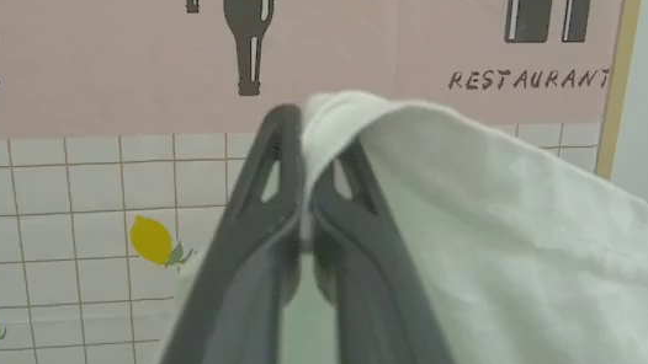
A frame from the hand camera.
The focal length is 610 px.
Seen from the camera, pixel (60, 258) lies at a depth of 600 mm.
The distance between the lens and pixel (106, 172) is 571 mm.
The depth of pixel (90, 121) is 546 mm.
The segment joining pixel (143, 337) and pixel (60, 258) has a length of 126 mm.
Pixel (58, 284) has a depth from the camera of 612 mm.
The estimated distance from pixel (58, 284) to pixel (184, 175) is 174 mm.
